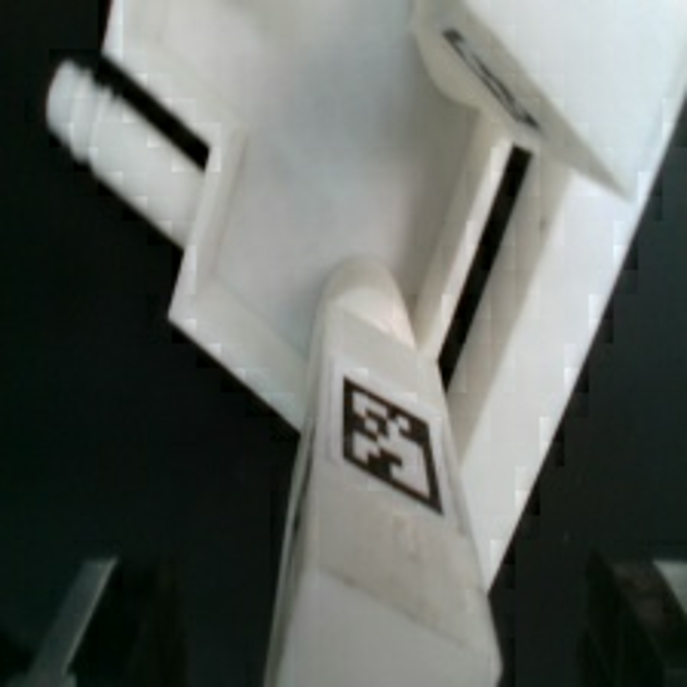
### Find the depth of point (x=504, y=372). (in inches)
I'd estimate 5.6 inches.

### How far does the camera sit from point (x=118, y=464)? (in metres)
I'd say 0.176 metres.

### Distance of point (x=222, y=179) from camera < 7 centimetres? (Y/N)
N

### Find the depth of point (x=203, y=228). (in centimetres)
Estimated at 13.5 centimetres.

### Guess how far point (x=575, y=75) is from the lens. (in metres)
Depth: 0.069 metres.

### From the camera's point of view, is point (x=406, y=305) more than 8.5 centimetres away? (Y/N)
Y

